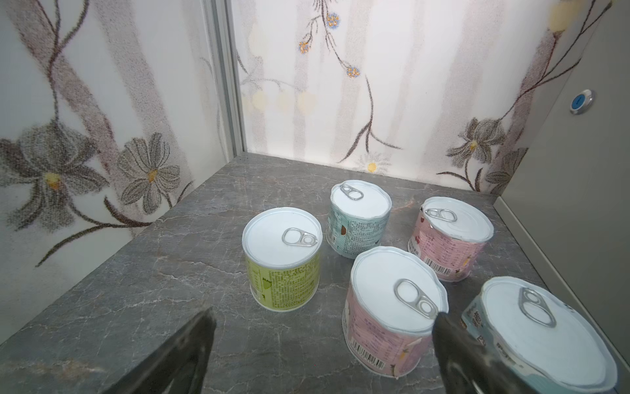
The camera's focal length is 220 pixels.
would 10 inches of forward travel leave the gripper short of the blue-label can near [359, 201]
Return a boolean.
False
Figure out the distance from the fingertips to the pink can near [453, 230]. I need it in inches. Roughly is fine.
8
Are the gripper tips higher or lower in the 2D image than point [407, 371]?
Higher
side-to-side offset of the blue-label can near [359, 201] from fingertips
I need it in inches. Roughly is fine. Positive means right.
2
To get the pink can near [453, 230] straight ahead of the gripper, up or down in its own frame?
down
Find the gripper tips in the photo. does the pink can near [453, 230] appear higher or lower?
Higher
